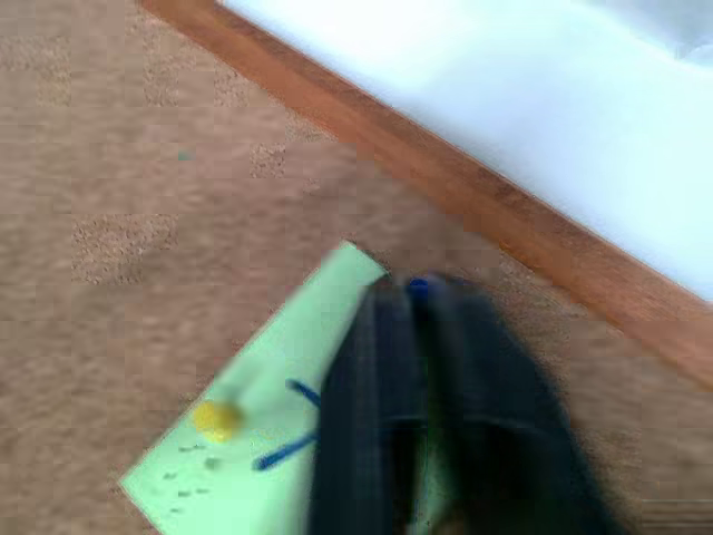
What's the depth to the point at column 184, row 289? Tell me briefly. From the lens, the point at column 184, row 289 is about 10.8 cm away.
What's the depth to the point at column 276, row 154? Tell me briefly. From the lens, the point at column 276, row 154 is about 12.7 cm away.
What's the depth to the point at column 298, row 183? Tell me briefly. From the lens, the point at column 298, row 183 is about 12.2 cm away.
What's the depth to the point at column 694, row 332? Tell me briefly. From the lens, the point at column 694, row 332 is about 9.9 cm away.
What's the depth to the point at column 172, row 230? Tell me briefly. From the lens, the point at column 172, row 230 is about 11.6 cm away.
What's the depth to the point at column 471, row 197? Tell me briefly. From the lens, the point at column 471, row 197 is about 11.7 cm away.
